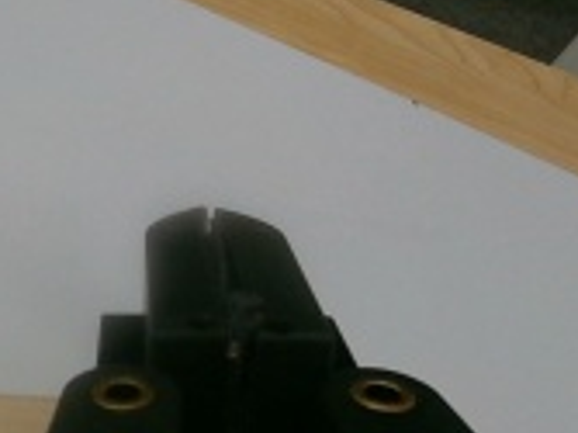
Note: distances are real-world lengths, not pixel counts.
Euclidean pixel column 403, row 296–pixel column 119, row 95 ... 14.8 centimetres
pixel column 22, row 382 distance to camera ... 22.5 centimetres
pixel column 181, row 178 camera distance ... 29.6 centimetres
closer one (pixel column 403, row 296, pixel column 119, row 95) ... pixel column 403, row 296
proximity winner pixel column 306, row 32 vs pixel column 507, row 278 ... pixel column 507, row 278
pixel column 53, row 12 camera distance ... 36.3 centimetres
